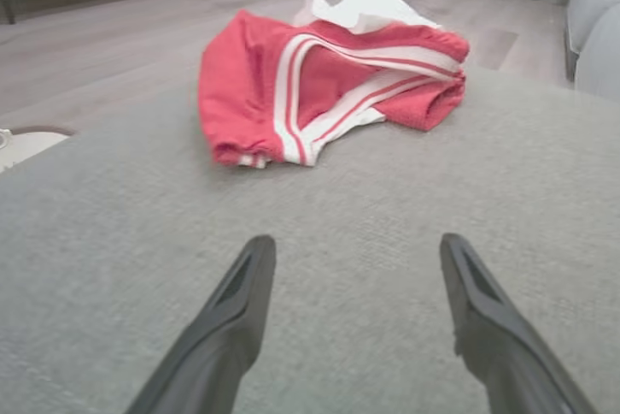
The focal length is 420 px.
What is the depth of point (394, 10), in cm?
33.3
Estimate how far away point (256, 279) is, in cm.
9.2
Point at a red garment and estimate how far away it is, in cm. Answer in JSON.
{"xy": [299, 83], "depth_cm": 27.2}
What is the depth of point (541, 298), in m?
0.185
